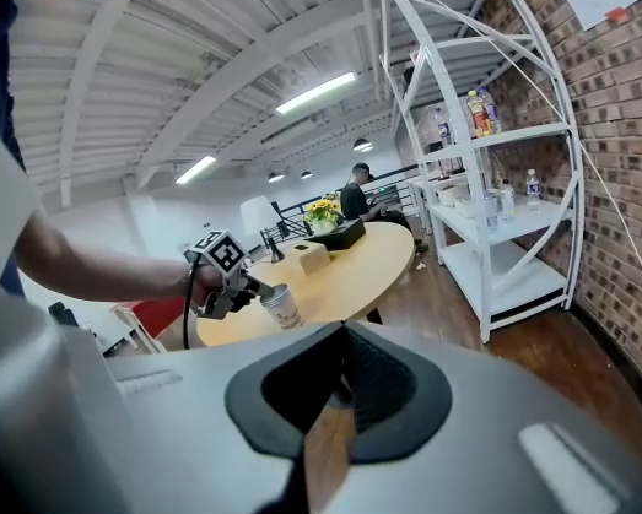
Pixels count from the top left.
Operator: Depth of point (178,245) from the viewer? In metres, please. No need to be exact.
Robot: 3.82 m
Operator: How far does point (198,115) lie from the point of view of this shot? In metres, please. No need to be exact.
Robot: 1.71 m
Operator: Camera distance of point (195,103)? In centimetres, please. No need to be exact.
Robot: 163 cm
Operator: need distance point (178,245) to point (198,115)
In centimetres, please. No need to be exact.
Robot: 307 cm
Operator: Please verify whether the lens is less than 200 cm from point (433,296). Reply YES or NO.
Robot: YES
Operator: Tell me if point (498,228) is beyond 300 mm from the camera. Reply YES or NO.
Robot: YES
